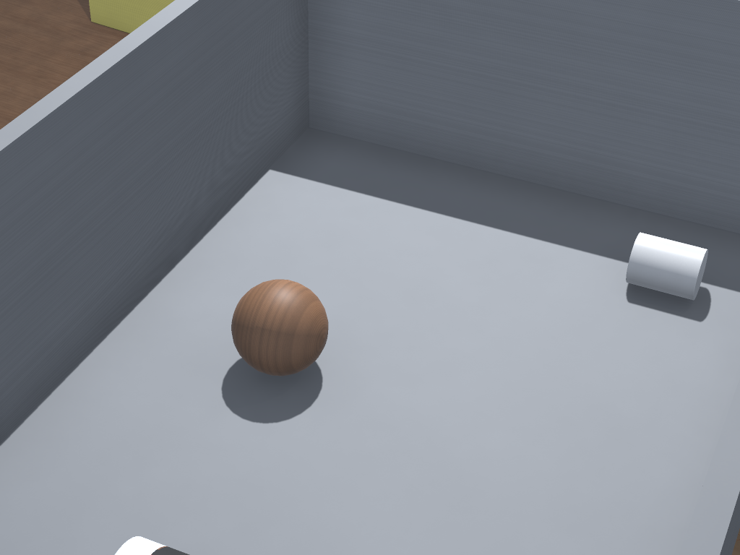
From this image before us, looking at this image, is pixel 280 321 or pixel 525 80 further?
pixel 525 80

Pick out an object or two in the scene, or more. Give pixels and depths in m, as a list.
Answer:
- ball [280,327]: 0.747 m

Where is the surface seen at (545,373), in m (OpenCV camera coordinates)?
(0.105, 0.058, 0.789)

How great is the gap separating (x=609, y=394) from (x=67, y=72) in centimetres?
231.4

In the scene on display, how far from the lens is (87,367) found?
787 millimetres

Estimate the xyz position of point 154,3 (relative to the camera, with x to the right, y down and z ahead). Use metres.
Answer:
(-0.481, -0.610, 2.947)

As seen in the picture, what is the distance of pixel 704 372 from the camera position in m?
0.793

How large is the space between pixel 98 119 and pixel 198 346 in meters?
0.153

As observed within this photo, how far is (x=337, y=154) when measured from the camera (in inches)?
38.84

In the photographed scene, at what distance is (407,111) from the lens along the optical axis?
0.972 m

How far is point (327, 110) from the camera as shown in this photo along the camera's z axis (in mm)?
1002

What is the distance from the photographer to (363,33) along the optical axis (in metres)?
0.951

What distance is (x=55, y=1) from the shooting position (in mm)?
3172

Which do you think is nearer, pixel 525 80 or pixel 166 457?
pixel 166 457

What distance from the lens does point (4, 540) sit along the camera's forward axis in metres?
0.678

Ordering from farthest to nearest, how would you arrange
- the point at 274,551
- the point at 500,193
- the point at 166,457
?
the point at 500,193, the point at 166,457, the point at 274,551

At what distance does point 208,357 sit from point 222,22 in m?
0.217

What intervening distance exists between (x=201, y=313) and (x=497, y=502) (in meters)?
0.236
